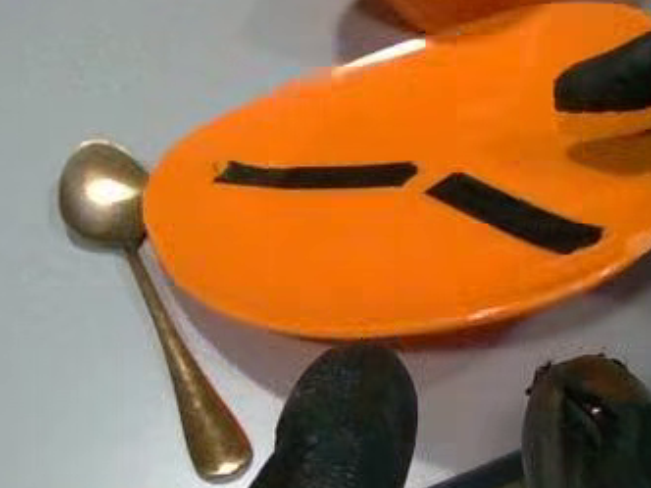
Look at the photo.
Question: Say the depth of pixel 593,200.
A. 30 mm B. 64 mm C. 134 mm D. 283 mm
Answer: D

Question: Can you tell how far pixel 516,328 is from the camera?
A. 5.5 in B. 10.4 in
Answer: B

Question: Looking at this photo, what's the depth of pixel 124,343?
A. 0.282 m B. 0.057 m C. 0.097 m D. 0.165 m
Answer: A

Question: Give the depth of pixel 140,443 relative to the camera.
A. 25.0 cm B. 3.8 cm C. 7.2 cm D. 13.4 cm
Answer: A

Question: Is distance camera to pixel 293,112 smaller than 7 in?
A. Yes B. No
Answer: B

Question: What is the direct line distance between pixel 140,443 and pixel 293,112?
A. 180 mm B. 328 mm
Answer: A

